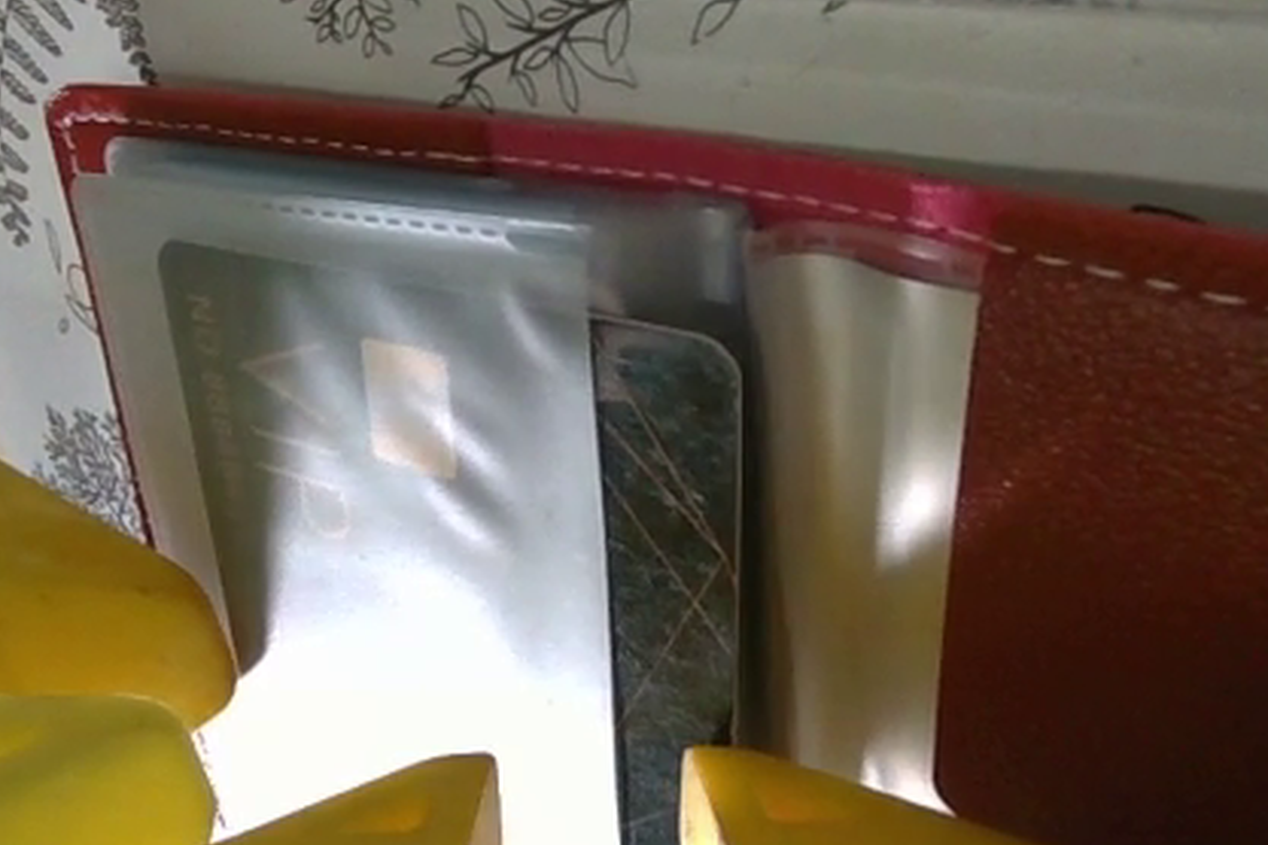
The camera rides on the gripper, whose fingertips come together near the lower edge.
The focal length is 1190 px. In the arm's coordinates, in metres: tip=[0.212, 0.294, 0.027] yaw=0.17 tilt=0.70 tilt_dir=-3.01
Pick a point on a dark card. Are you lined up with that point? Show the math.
Dark card: pixel (670, 509)
Going straight down, the gripper lands at: (650, 757)
Gap right in the picture ≈ 0.001 m
Gap up in the picture ≈ 0.024 m
Picture right, in the arm's axes = (cos(yaw), sin(yaw)) = (cos(0.17), sin(0.17)) = (0.986, 0.169)
Picture up, in the arm's axes = (-sin(yaw), cos(yaw)) = (-0.169, 0.986)
Move = gap right * picture right + gap up * picture up = 0.001 * (0.986, 0.169) + 0.024 * (-0.169, 0.986) = (-0.003, 0.024) m
Target = tip + move = (0.212, 0.294) + (-0.003, 0.024) = (0.209, 0.318) m
Distance to move = sqrt((-0.003)^2 + 0.024^2) = 0.024 m
Lined up (within 0.02 m)? 0.024 >= 0.02, so no
